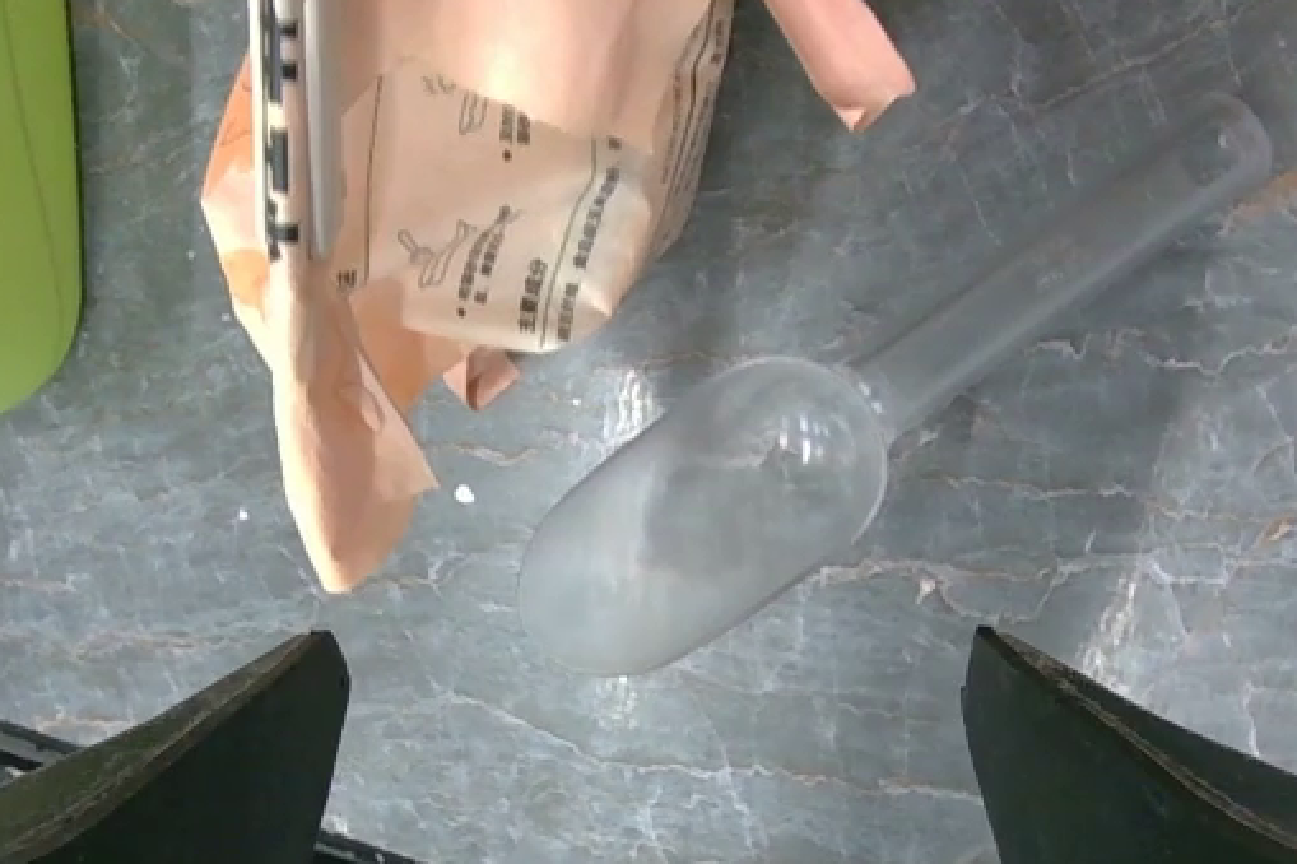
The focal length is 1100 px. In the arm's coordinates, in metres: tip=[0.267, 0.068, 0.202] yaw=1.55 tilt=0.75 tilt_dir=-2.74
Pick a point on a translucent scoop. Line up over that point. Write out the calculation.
Translucent scoop: pixel (737, 490)
Going straight down, the gripper lands at: (857, 485)
Offset right in the image ≈ -0.029 m
Offset up in the image ≈ -0.001 m
Image right, in the arm's axes = (cos(yaw), sin(yaw)) = (cos(1.55), sin(1.55)) = (0.021, 1.000)
Image up, in the arm's axes = (-sin(yaw), cos(yaw)) = (-1.000, 0.021)
Move = offset right · image right + offset up · image up = -0.029 · (0.021, 1.000) + (-0.001) · (-1.000, 0.021) = (0.000, -0.029) m
New position = tip + move = (0.267, 0.068) + (0.000, -0.029) = (0.267, 0.039) m
Distance to move = √(0.000² + (-0.029)²) = 0.029 m
Already lined up (within 0.02 m)? 0.029 ≥ 0.02, so no
